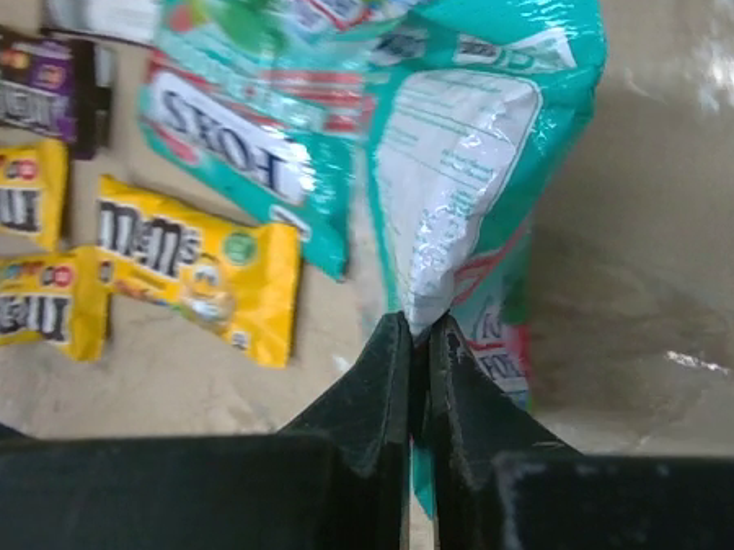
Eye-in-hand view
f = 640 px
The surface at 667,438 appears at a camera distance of 0.21 m.
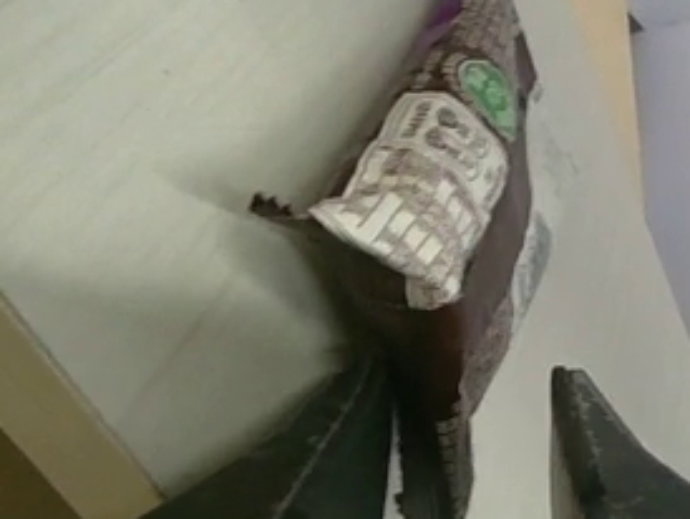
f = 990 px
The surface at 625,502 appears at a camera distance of 0.09 m.
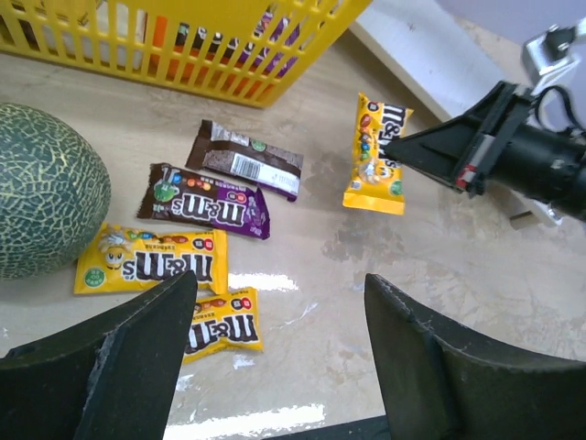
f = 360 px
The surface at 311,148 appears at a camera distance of 0.46 m.
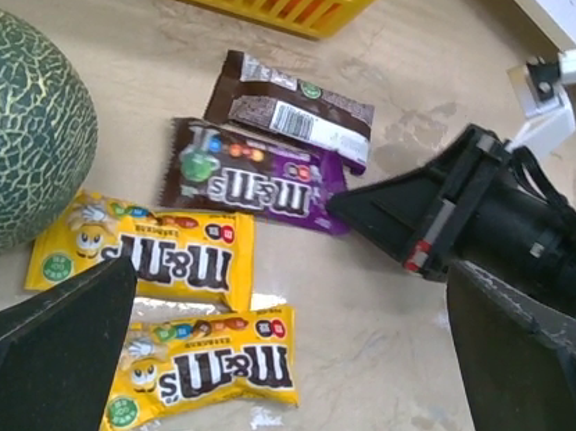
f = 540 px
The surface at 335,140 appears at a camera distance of 0.40 m.
